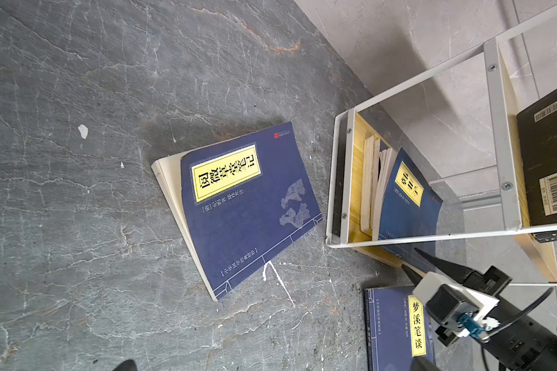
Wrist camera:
Any idea how wide the navy yellow-label book near (x=247, y=191) is? Round it.
5 inches

closer one? the yellow title label near (x=225, y=171) / the label book near (x=395, y=313)
The yellow title label

need distance the label book near (x=395, y=313) to the navy yellow-label book near (x=247, y=191)
Round it.
12 inches

